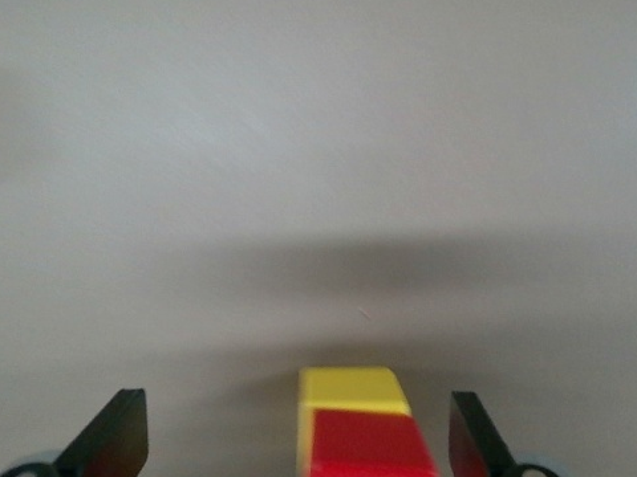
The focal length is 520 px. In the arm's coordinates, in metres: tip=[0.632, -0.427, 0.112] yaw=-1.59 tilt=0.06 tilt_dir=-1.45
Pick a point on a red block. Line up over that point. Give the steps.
Red block: pixel (373, 471)
Going straight down, the gripper lands at: (301, 301)
Offset right in the image ≈ 0.025 m
Offset up in the image ≈ -0.033 m
Image right, in the arm's axes = (cos(yaw), sin(yaw)) = (cos(-1.59), sin(-1.59)) = (-0.019, -1.000)
Image up, in the arm's axes = (-sin(yaw), cos(yaw)) = (1.000, -0.019)
Move = offset right × image right + offset up × image up = 0.025 × (-0.019, -1.000) + (-0.033) × (1.000, -0.019) = (-0.033, -0.024) m
Goal = tip + move = (0.632, -0.427) + (-0.033, -0.024) = (0.599, -0.451) m
Distance to move = √((-0.033)² + (-0.024)²) = 0.041 m
Lined up to begin with (within 0.02 m)? 0.041 ≥ 0.02, so no
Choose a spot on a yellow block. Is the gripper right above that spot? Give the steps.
Yellow block: pixel (368, 388)
Going straight down, the gripper lands at: (301, 301)
Offset right in the image ≈ 0.033 m
Offset up in the image ≈ -0.038 m
Image right, in the arm's axes = (cos(yaw), sin(yaw)) = (cos(-1.59), sin(-1.59)) = (-0.019, -1.000)
Image up, in the arm's axes = (-sin(yaw), cos(yaw)) = (1.000, -0.019)
Move = offset right × image right + offset up × image up = 0.033 × (-0.019, -1.000) + (-0.038) × (1.000, -0.019) = (-0.039, -0.032) m
Goal = tip + move = (0.632, -0.427) + (-0.039, -0.032) = (0.593, -0.459) m
Distance to move = √((-0.039)² + (-0.032)²) = 0.050 m
Lined up (within 0.02 m)? 0.050 ≥ 0.02, so no
